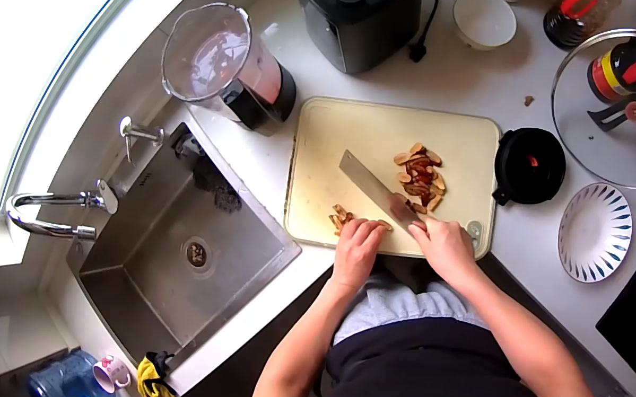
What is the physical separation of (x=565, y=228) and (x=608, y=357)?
15.00 inches

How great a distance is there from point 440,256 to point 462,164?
0.198 meters

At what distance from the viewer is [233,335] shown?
671 millimetres

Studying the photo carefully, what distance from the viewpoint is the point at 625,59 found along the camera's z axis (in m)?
0.366

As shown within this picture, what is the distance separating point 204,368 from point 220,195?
1.478ft

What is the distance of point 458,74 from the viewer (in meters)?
0.551

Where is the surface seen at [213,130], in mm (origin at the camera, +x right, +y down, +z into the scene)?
(-224, -136, 657)

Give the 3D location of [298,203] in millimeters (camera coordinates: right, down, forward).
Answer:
(-37, 9, 618)

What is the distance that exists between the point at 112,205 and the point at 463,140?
770mm

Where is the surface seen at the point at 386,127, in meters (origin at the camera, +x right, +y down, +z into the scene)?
(0.123, -0.129, 0.578)

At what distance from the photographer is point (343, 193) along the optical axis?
59.5 centimetres

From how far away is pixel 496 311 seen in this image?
1.233 feet

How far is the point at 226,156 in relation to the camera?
646mm

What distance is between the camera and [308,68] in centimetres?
62.1

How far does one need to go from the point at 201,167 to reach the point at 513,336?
794 millimetres

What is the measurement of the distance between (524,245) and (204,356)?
752mm

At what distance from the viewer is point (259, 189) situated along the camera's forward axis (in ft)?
2.083

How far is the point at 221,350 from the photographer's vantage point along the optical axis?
68.0cm
